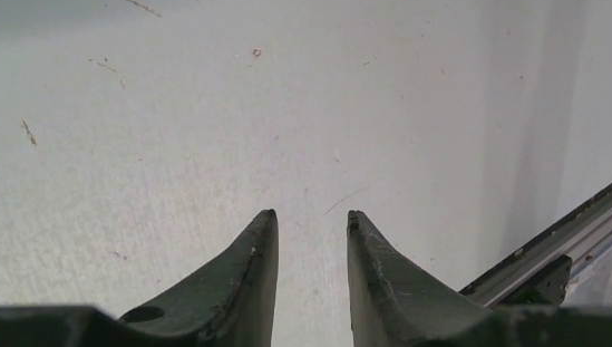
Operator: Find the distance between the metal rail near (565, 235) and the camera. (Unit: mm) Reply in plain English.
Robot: Somewhere near 533 millimetres.
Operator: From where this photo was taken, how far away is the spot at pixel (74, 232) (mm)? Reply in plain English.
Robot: It's about 210 millimetres away.
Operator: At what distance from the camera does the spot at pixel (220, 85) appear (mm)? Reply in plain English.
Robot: Maybe 228 millimetres.
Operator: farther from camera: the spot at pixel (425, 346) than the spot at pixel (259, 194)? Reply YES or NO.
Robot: NO.
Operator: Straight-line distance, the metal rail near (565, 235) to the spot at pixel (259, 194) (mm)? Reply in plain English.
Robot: 422 millimetres
